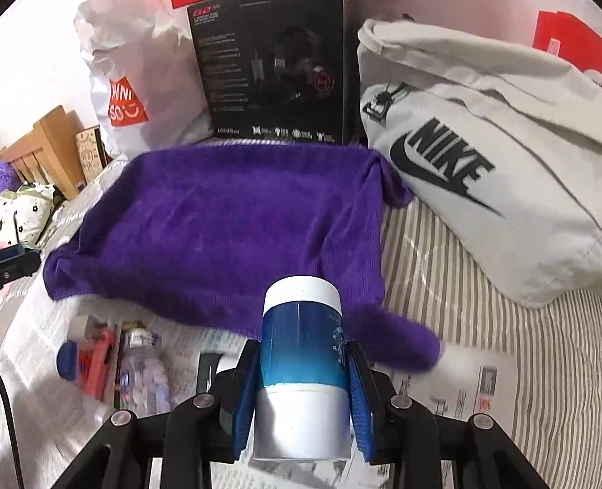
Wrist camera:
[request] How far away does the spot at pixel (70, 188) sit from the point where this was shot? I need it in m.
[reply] 0.698
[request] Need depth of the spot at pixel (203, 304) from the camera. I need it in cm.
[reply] 18.5
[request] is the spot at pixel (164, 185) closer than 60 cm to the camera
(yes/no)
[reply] yes
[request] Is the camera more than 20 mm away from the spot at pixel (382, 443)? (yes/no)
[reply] yes
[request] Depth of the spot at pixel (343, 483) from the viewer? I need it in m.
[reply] 0.123
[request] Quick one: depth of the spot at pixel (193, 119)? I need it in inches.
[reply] 15.5
